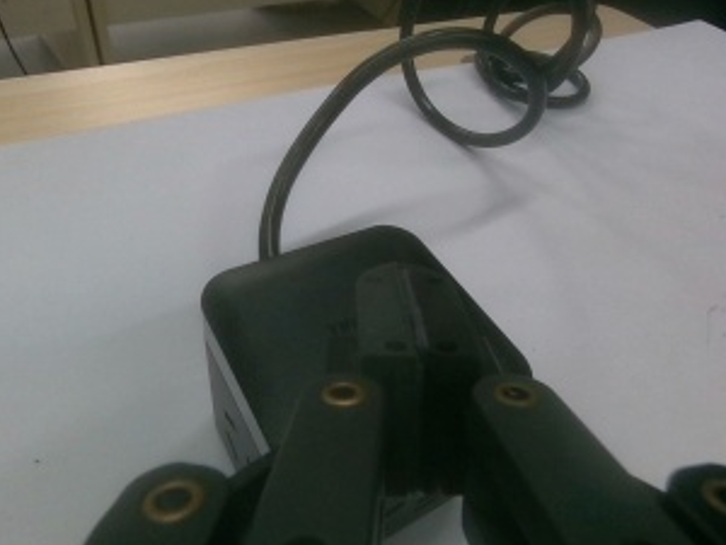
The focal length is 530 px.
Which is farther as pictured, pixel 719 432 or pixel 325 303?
pixel 719 432

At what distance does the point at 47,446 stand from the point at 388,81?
26.0cm

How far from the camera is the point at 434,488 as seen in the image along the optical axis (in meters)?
0.080

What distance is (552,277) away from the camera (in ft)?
0.727

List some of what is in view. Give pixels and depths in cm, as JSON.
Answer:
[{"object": "box", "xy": [298, 306], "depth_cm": 11.6}]

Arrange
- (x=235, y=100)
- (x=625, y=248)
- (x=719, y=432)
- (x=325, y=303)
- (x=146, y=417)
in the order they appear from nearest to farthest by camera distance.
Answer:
1. (x=325, y=303)
2. (x=146, y=417)
3. (x=719, y=432)
4. (x=625, y=248)
5. (x=235, y=100)

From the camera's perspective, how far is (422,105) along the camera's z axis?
0.953 feet

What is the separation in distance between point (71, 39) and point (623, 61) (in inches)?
50.80

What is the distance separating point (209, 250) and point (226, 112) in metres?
0.099

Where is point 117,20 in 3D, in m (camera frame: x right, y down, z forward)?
(-0.586, -0.599, 1.234)

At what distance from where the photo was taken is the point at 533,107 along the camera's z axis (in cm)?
22.4

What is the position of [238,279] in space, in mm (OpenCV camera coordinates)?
(-29, 2, 119)

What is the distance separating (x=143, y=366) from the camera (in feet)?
0.538

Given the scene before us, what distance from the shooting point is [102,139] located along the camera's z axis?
238 mm

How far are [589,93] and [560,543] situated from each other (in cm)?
34.9

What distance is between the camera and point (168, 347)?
17.0 cm

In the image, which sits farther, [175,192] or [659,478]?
[175,192]

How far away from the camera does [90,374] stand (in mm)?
160
